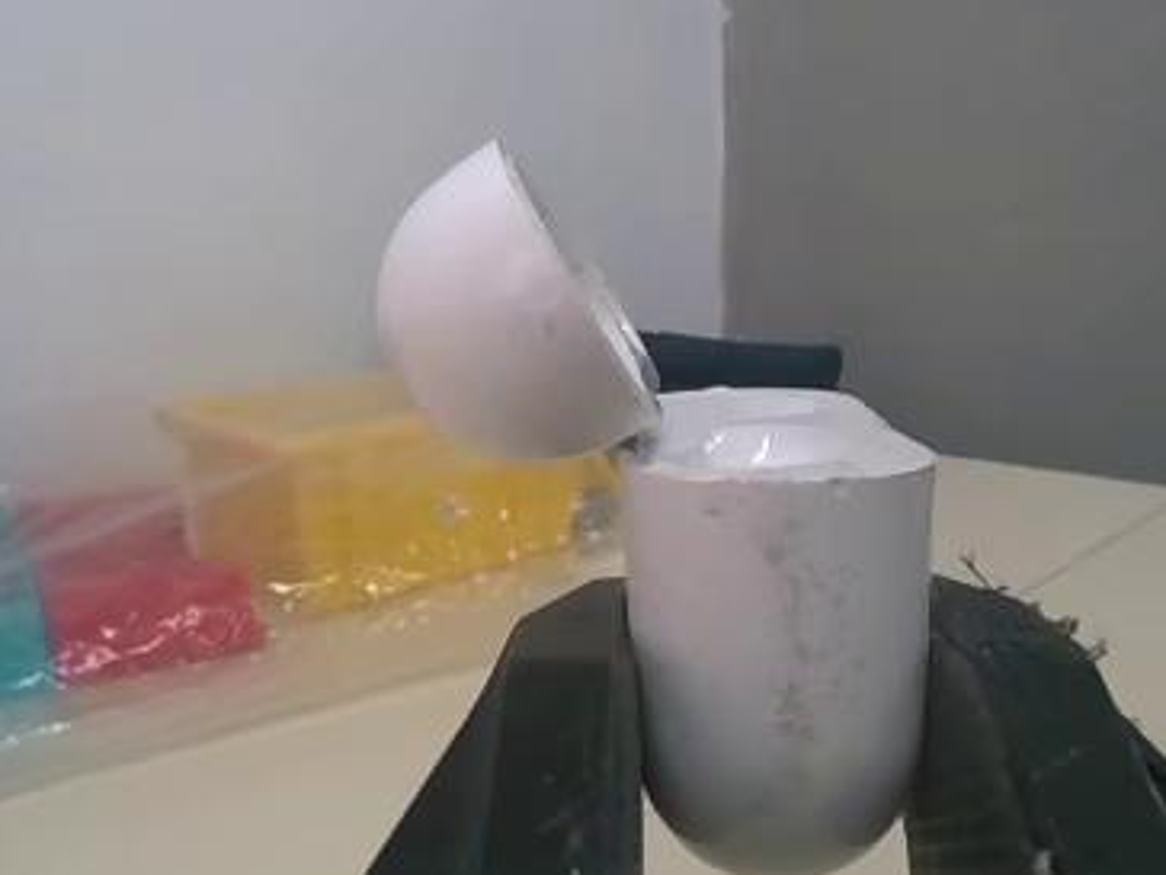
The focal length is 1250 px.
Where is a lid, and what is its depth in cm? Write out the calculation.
Location: (514, 347)
Edge pixels: (410, 208), (591, 449)
Span in the image = √((591 - 410)² + (449 - 208)²) = 301 px
Physical span ≈ 1.9 cm
Depth = focal length · physical span / span in the image = 1250 · 1.9 / 301 = 7.9 cm
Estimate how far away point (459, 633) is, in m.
0.463
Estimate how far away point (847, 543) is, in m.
0.076
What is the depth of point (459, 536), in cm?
53.4
